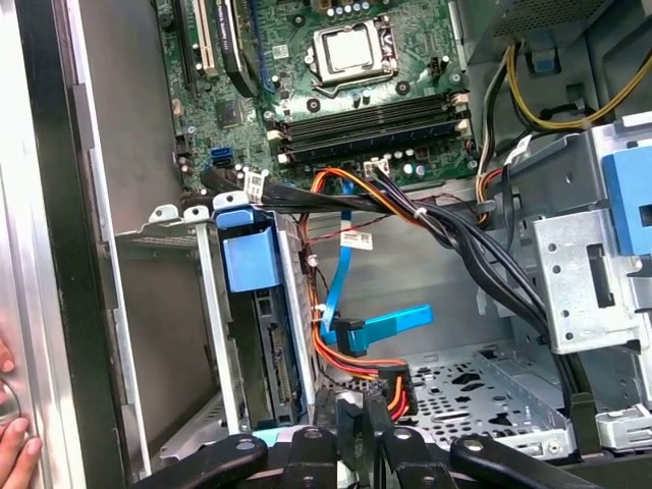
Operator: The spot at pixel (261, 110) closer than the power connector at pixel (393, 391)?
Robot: no
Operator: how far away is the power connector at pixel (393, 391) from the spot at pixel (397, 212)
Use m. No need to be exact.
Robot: The estimated distance from the power connector at pixel (393, 391) to the spot at pixel (397, 212) is 0.13 m.
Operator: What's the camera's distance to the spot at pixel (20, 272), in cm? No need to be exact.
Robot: In this image, the depth of the spot at pixel (20, 272) is roughly 37 cm.
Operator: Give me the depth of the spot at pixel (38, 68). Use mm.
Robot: The distance between the lens and the spot at pixel (38, 68) is 184 mm.
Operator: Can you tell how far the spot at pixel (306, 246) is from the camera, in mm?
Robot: The spot at pixel (306, 246) sits 275 mm from the camera.
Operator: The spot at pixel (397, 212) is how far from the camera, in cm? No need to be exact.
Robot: The range from the camera to the spot at pixel (397, 212) is 28 cm.
